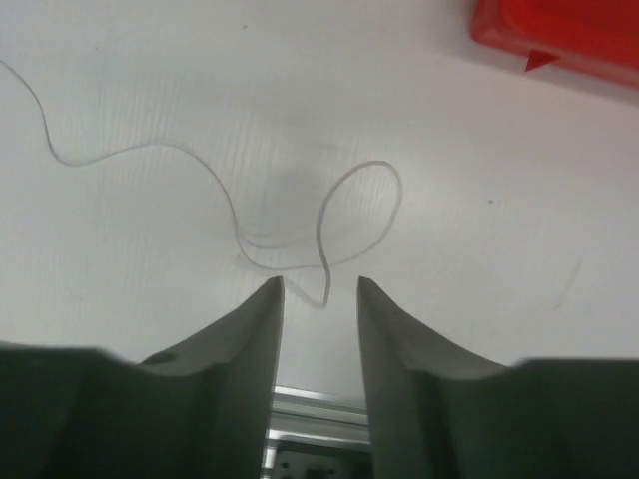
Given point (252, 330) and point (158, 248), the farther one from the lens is point (158, 248).
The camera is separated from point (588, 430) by 3.3 cm.
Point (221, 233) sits 28.7 cm from the camera.
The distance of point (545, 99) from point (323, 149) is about 16.4 cm.
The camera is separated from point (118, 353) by 30.4 cm.
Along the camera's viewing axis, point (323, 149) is 27.8 cm out.
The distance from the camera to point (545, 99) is 27.8 cm.
